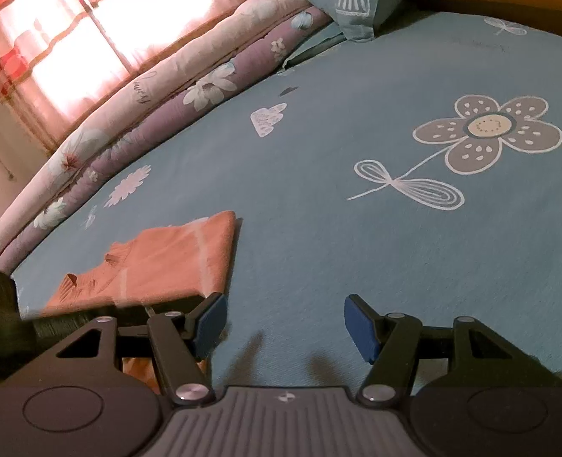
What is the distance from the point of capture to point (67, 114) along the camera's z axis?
193.4 centimetres

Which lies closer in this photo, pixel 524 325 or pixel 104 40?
pixel 524 325

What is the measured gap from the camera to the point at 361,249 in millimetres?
236

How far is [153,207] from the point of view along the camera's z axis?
0.509 m

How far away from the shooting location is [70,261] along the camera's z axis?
573 mm

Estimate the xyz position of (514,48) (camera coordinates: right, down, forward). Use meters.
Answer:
(0.349, -0.271, 0.319)

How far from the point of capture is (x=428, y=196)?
23.8 cm

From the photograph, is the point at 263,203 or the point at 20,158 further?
the point at 20,158

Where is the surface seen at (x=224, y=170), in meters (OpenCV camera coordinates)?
(-0.083, -0.084, 0.456)

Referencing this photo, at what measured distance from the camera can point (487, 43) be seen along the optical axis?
14.36 inches

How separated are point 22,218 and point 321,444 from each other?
4.184ft

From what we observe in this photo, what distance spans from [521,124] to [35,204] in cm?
126.5

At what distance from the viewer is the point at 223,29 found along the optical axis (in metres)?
0.717

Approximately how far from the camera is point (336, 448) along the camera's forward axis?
1.61 inches

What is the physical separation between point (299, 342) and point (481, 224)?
15.4 cm

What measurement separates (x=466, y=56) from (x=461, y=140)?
0.762ft

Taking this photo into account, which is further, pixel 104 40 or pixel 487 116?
pixel 104 40

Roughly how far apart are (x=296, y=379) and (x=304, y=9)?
0.857 meters

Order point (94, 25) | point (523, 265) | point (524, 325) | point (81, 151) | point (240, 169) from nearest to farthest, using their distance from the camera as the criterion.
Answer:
point (524, 325)
point (523, 265)
point (240, 169)
point (81, 151)
point (94, 25)

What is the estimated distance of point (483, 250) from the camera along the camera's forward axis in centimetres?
18.0

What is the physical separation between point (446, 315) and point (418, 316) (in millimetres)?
18

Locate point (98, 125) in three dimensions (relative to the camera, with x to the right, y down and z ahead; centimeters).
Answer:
(-53.3, -29.7, 77.6)

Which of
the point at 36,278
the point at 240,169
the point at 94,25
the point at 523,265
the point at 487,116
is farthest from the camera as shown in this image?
the point at 94,25
